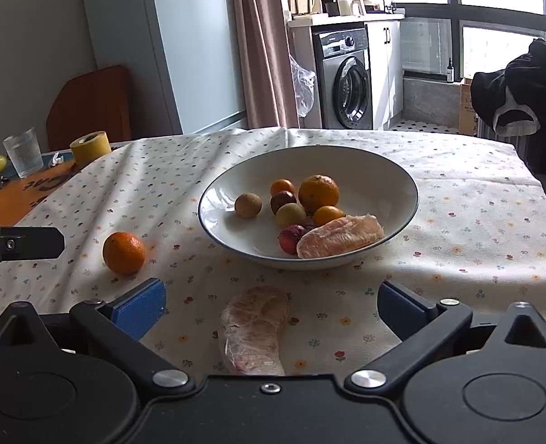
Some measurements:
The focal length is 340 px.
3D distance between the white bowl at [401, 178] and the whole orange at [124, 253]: 27.5 centimetres
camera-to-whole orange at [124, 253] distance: 28.9 centimetres
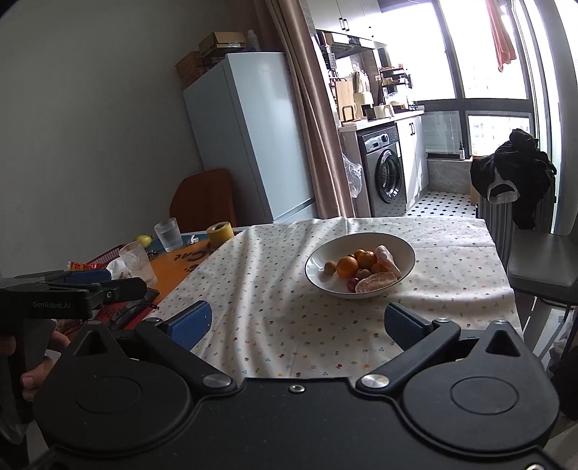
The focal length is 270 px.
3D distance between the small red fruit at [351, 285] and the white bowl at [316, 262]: 10.8 centimetres
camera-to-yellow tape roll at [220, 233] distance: 80.0 centimetres
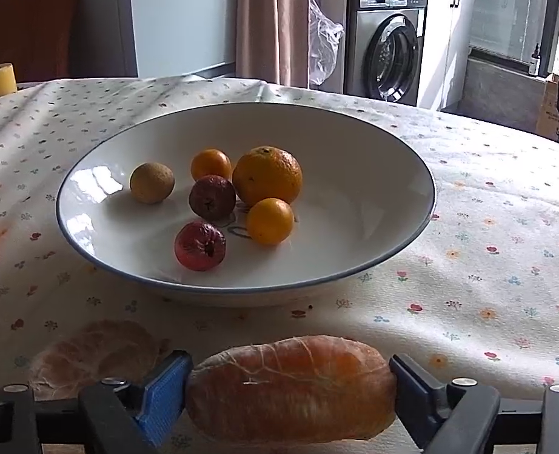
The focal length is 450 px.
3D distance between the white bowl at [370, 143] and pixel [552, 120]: 218.3 centimetres
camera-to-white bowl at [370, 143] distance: 28.9 centimetres
